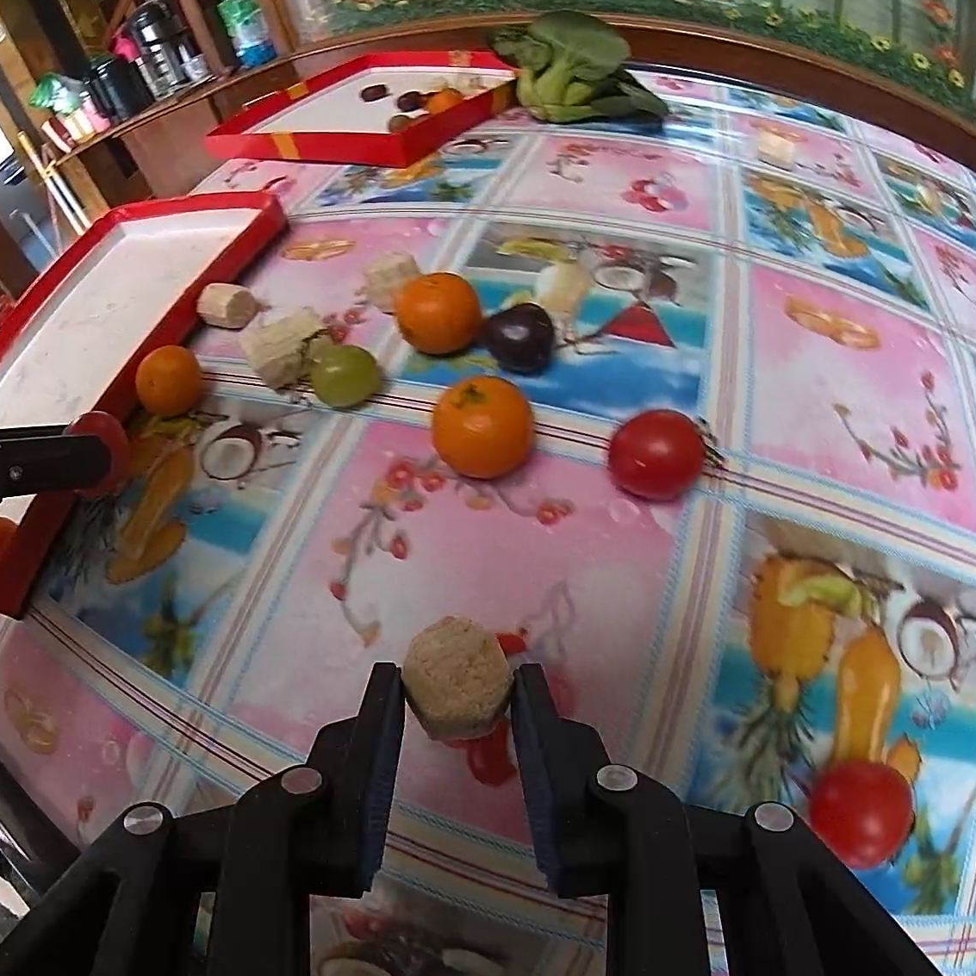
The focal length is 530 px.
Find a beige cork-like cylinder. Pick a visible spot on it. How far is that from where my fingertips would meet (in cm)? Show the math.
Where the fingertips would meet: at (458, 689), depth ≈ 12.9 cm
Beige cork-like cylinder: at (457, 679), depth ≈ 11.2 cm
Forward = object depth - fingertip depth = 11.2 - 12.9 = -1.7 cm
Right of the fingertips ≈ 0.0 cm
Down from the fingertips ≈ -0.7 cm
Total distance = √(forward² + right² + down²) = √((-1.7)² + 0.0² + (-0.7)²) = 1.8 cm
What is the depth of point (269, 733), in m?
0.157
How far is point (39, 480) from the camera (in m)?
0.132
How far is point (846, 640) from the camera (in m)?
0.138
